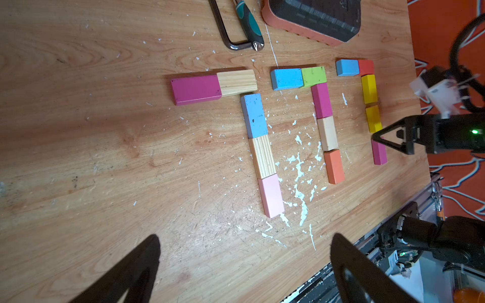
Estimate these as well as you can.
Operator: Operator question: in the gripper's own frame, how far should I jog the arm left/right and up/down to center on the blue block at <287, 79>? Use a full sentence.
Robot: The alignment correction needed for the blue block at <287, 79> in gripper coordinates is 71 mm right and 54 mm up.
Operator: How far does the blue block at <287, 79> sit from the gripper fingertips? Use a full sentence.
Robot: The blue block at <287, 79> sits 255 mm from the gripper's fingertips.
